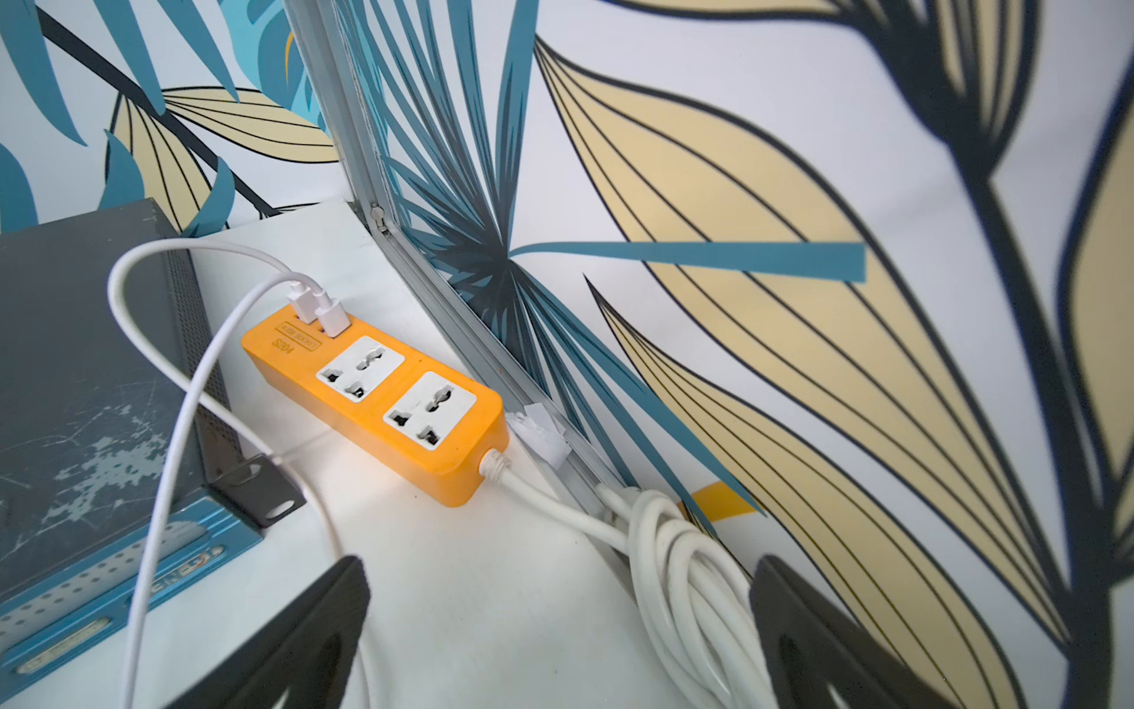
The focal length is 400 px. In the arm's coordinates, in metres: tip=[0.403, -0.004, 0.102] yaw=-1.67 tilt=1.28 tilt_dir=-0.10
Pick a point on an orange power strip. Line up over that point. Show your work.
Orange power strip: pixel (374, 399)
Spot straight below the gripper: (560, 668)
Gap right in the picture ≈ -0.096 m
Gap up in the picture ≈ 0.097 m
Picture right, in the arm's axes = (cos(yaw), sin(yaw)) = (cos(-1.67), sin(-1.67)) = (-0.099, -0.995)
Picture up, in the arm's axes = (-sin(yaw), cos(yaw)) = (0.995, -0.099)
Move = gap right * picture right + gap up * picture up = -0.096 * (-0.099, -0.995) + 0.097 * (0.995, -0.099) = (0.106, 0.086) m
Target = tip + move = (0.403, -0.004) + (0.106, 0.086) = (0.509, 0.082) m
Distance to move = sqrt(0.106^2 + 0.086^2) = 0.136 m
Lined up before the move (within 0.02 m)? 0.136 >= 0.02, so no
